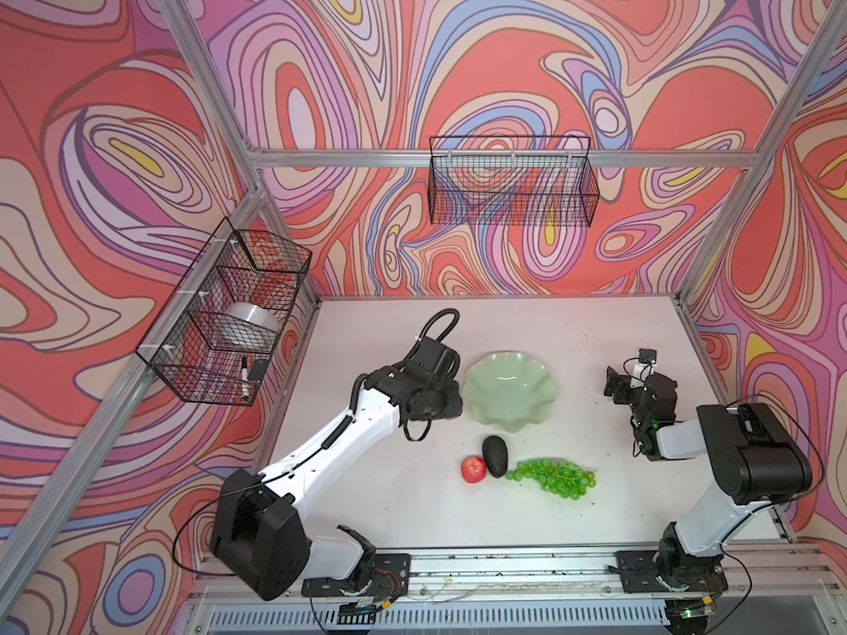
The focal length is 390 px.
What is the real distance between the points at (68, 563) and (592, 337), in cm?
111.7
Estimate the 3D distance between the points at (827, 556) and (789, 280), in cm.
56.3
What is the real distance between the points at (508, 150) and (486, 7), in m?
0.272
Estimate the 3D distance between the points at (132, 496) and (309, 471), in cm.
41.5
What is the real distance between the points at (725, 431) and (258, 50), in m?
1.060
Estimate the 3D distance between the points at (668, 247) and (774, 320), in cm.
36.9
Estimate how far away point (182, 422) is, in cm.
72.8
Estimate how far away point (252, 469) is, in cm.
93.3
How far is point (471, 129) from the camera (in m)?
0.904
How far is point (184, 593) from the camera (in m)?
0.716
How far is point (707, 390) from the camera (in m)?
1.025
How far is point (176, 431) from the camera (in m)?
0.713
